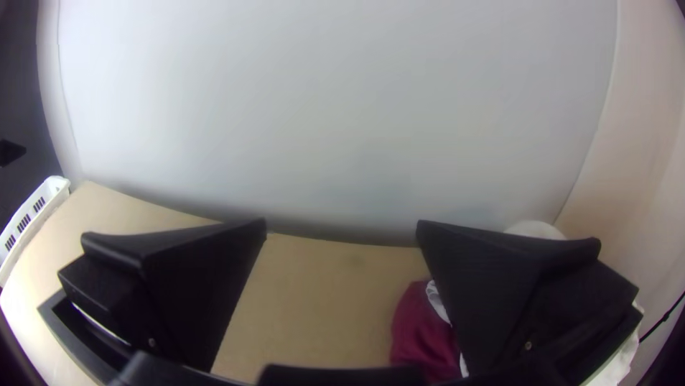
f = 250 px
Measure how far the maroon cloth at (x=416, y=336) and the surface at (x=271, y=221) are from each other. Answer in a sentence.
Taking depth into account, the maroon cloth at (x=416, y=336) and the surface at (x=271, y=221) are 45.3 cm apart.
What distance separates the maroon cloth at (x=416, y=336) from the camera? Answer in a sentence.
From where the picture was taken, the maroon cloth at (x=416, y=336) is about 26.4 cm away.
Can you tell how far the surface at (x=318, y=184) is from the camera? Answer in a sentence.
Looking through the camera, the surface at (x=318, y=184) is about 52.7 cm away.
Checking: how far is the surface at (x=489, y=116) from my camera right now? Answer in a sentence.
Judging by eye, the surface at (x=489, y=116) is 39.9 cm from the camera.
